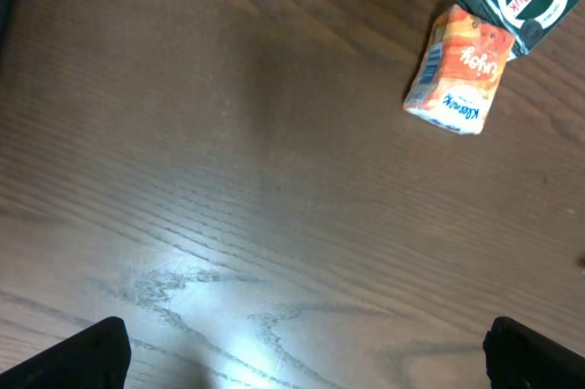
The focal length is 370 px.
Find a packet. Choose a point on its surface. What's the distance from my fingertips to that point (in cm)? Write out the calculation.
Where the fingertips would meet: pixel (299, 339), depth ≈ 9.5 cm
Packet: pixel (451, 96), depth ≈ 25.1 cm
Forward = object depth - fingertip depth = 25.1 - 9.5 = 15.6 cm
Right of the fingertips ≈ 10.1 cm
Down from the fingertips ≈ -10.8 cm
Distance = √(forward² + right² + down²) = √(15.6² + 10.1² + (-10.8)²) = 21.5 cm
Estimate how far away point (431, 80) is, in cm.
25.3
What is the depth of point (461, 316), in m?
0.31
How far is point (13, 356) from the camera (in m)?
0.26
